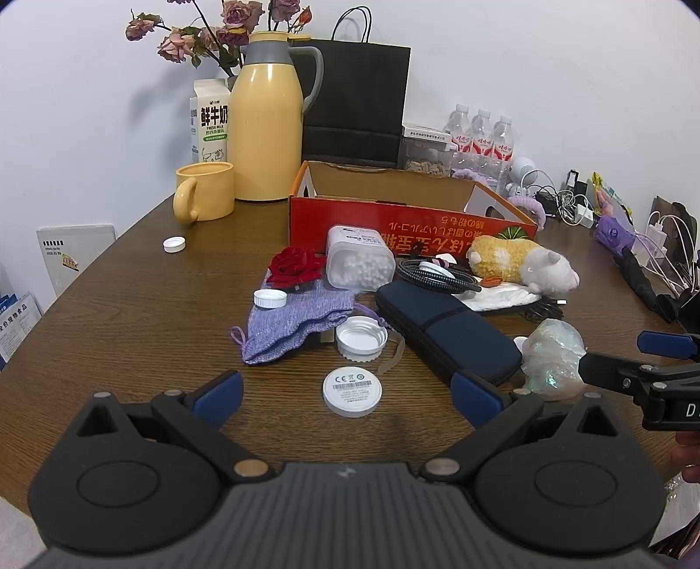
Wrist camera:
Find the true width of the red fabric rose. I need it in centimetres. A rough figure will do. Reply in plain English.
Somewhere near 5 cm.
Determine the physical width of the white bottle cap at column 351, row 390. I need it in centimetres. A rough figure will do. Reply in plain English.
Best guess: 4 cm.
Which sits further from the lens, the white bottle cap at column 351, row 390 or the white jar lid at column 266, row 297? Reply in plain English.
The white jar lid is more distant.
